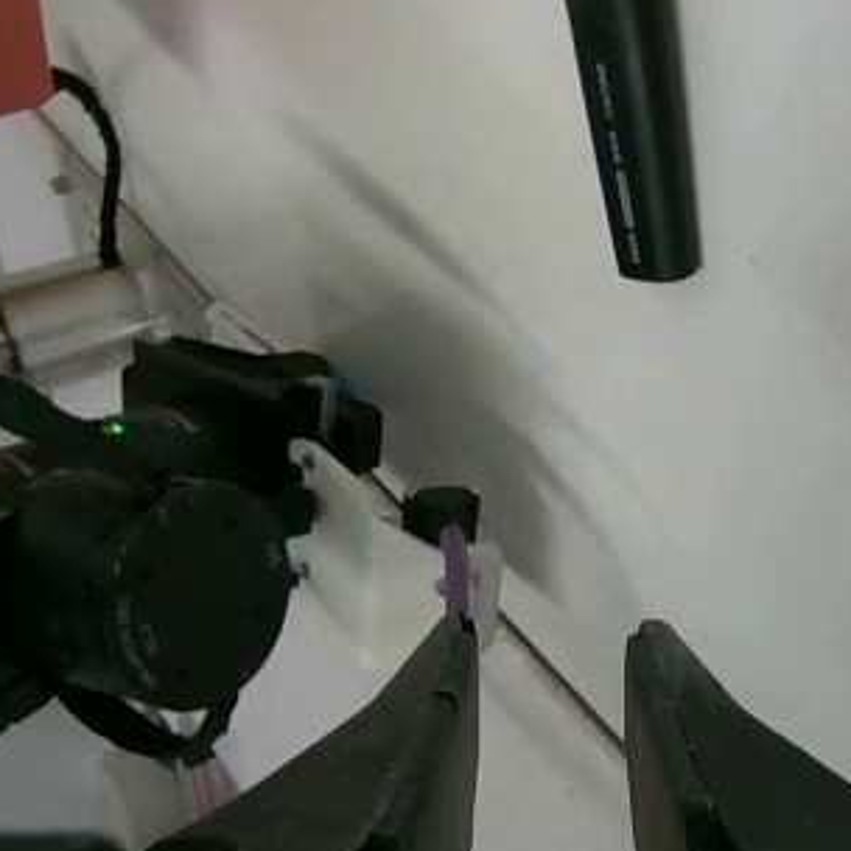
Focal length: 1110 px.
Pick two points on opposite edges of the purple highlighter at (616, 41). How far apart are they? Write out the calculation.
Actual size: about 2.3 cm
Endpoints: (578, 47), (677, 33)
Apparent size = sqrt((677 - 578)^2 + (47 - 33)^2) = 100 px
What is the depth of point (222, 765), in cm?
93.3
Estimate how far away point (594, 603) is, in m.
0.368
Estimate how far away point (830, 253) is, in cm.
23.8
